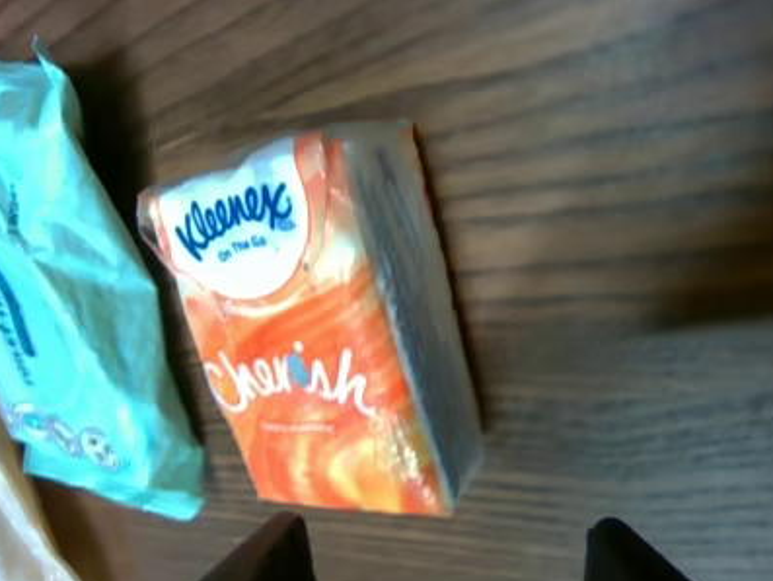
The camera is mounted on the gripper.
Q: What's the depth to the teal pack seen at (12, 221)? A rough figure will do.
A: 141 mm
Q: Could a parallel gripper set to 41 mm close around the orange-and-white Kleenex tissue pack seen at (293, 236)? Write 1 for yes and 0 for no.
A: 0
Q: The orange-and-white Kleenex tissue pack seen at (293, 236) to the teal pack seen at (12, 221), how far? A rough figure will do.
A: 80 mm
